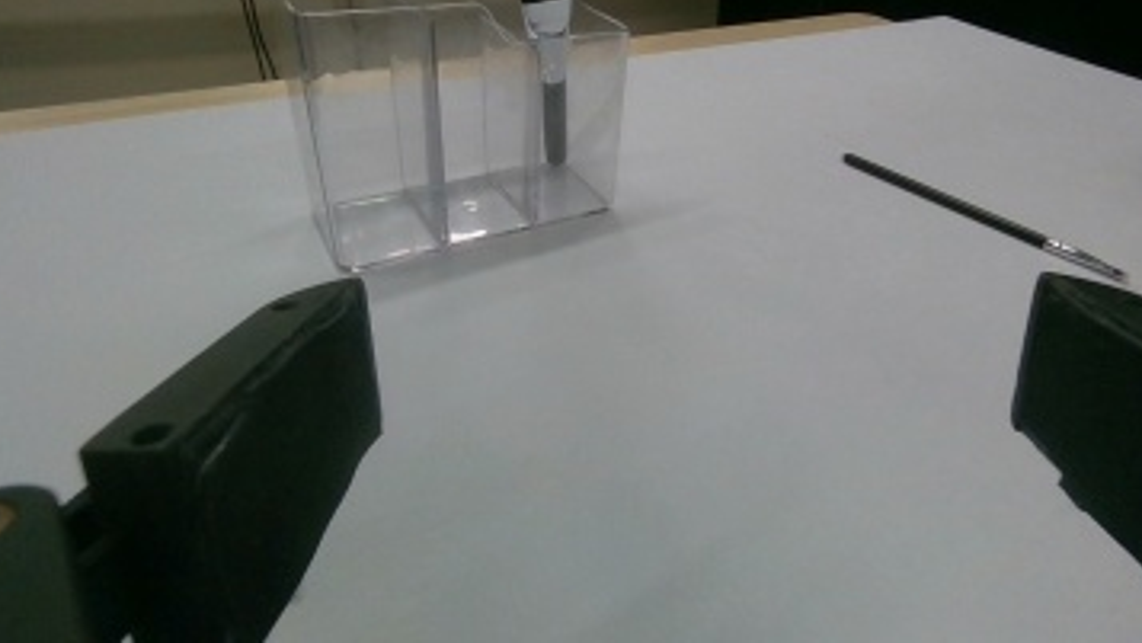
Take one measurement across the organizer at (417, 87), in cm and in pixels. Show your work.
Real size ≈ 12.9 cm
Opposite edges: (299, 124), (626, 66)
Size in the image = √((626 - 299)² + (124 - 66)²) = 332 px
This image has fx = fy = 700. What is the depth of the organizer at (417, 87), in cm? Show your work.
Distance = focal length · real size / size in the image = 700 · 12.9 / 332 = 27.2 cm
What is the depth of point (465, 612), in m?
0.167
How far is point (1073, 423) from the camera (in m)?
0.082
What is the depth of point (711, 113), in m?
0.444
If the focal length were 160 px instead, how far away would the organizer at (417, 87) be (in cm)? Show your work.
Distance = focal length · real size / size in the image = 160 · 12.9 / 332 = 6.2 cm
